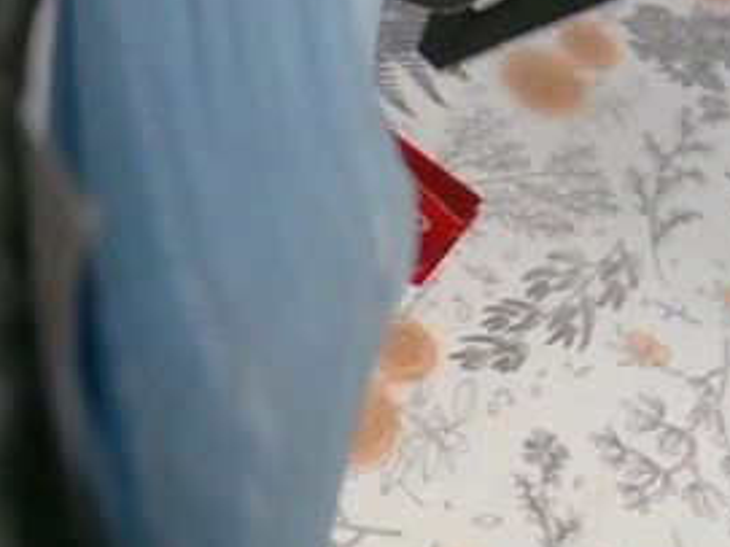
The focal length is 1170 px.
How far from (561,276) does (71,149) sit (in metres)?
0.454

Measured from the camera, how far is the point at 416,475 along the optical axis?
0.417 metres

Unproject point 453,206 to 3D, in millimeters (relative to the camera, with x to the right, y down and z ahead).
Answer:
(34, -26, 496)

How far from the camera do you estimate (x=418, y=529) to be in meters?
0.405

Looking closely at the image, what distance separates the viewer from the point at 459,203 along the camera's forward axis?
0.498 metres

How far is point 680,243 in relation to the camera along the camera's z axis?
0.531 meters

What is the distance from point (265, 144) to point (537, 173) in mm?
477

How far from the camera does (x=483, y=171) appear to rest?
0.517 metres

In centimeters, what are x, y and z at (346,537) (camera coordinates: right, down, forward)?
(-0.7, 8.9, 39.2)

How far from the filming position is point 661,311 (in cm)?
50.5

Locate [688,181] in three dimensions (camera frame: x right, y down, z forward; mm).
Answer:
(139, -38, 556)

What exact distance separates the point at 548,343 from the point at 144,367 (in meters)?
0.431

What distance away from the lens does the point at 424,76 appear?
54.0 centimetres

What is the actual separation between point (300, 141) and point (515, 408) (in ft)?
1.310

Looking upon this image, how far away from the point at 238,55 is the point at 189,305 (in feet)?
0.043

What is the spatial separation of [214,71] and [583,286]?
1.476ft

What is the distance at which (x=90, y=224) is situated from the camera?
0.171ft

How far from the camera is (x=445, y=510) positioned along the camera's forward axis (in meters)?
0.413
